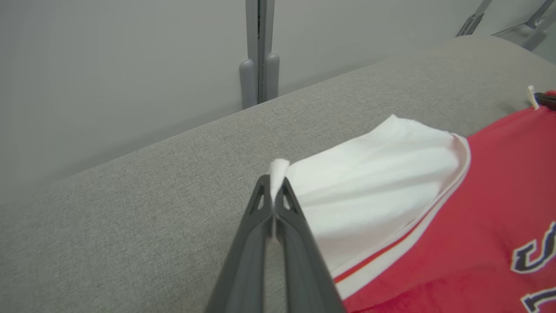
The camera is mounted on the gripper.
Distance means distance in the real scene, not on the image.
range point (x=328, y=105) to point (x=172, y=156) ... 196 millimeters
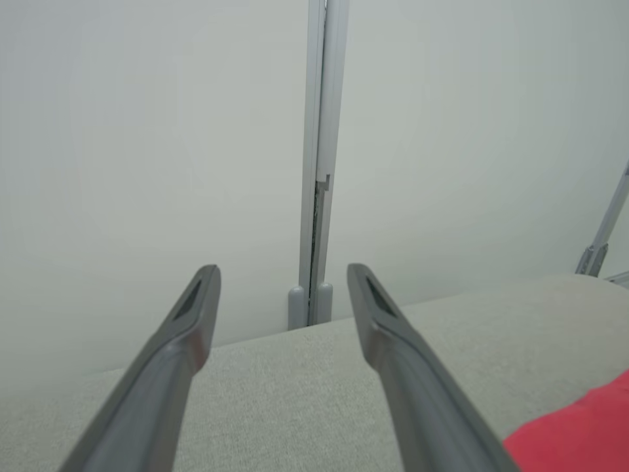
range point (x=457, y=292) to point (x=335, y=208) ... 495 millimeters
